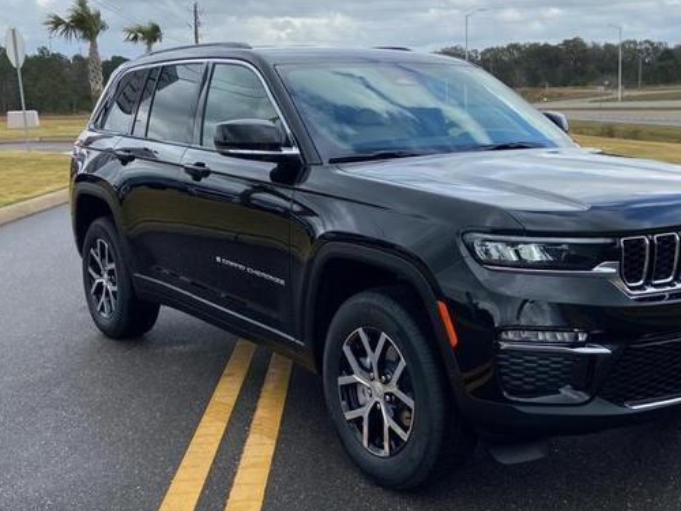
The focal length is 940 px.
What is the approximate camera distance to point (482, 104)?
524 centimetres

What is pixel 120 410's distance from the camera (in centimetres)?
508

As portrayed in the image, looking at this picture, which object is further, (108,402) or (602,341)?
(108,402)

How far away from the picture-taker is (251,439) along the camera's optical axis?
4570 millimetres

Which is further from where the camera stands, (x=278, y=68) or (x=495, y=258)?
(x=278, y=68)

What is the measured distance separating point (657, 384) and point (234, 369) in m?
2.96

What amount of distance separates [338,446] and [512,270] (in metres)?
1.53

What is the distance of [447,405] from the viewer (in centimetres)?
360

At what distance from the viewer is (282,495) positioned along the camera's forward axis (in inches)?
154

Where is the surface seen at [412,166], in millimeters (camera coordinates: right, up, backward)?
(321, 395, -4189)

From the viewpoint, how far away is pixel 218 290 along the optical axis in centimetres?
515

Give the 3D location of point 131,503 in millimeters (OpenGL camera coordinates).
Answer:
(-851, -1014, -3909)

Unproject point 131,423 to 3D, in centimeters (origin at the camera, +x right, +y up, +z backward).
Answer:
(-106, -86, -489)

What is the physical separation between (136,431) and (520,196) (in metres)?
2.37

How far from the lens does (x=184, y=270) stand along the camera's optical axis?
5.51m

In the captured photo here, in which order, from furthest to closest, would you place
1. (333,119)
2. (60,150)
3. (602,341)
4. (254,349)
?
(60,150)
(254,349)
(333,119)
(602,341)

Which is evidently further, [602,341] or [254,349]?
[254,349]

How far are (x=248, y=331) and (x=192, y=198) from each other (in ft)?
2.82

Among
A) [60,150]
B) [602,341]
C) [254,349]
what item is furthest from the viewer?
[60,150]

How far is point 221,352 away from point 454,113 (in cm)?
230

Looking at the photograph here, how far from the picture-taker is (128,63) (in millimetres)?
6625

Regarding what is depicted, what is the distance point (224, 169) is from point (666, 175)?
7.35ft

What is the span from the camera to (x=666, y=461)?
162 inches
